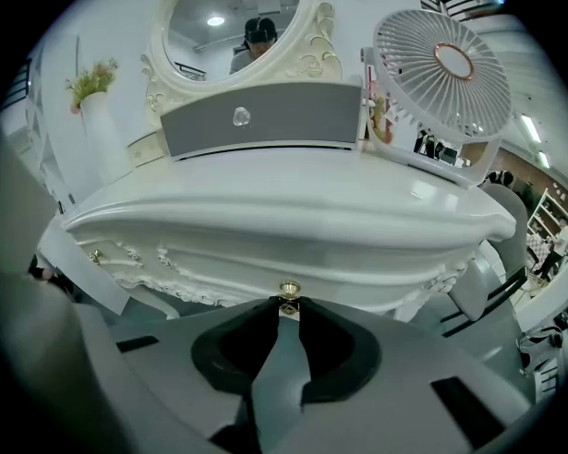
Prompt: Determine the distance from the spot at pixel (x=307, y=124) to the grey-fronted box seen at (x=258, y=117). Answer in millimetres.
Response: Roughly 50 mm

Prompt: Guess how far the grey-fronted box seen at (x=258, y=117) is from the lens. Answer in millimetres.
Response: Roughly 121 mm

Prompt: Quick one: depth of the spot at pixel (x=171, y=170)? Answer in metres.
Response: Roughly 0.14 m

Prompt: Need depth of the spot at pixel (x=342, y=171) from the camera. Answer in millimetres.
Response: Roughly 108 mm

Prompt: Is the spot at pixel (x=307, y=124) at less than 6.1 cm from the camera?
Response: No

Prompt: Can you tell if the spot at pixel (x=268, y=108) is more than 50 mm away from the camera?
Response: Yes

